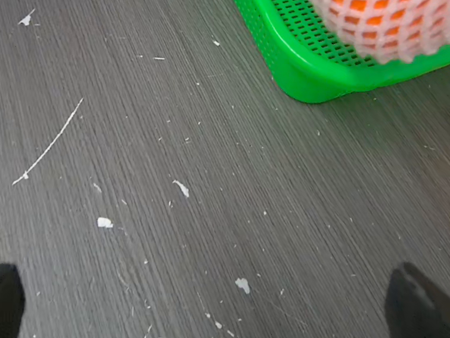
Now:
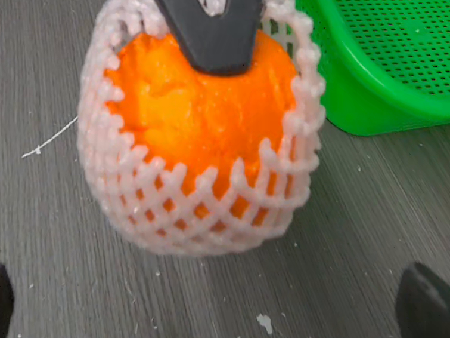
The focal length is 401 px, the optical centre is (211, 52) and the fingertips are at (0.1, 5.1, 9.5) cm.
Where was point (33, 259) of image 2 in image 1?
[35, 271]
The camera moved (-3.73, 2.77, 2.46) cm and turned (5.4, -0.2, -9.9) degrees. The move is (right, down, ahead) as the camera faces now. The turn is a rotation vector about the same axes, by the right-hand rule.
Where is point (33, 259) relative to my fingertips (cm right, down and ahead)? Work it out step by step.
Same point in image 1: (35, 271)
Lens distortion: small, but non-square pixels can throw off triangulation
Depth ≈ 23.1 cm
Right of the camera ≈ -10.2 cm
Down from the camera ≈ 11.1 cm
Offset = (right, down, depth) − fingertips = (-10.2, 11.1, 23.1) − (0.1, 5.1, 9.5) = (-10.3, 6.0, 13.6) cm
Between the fingers? no
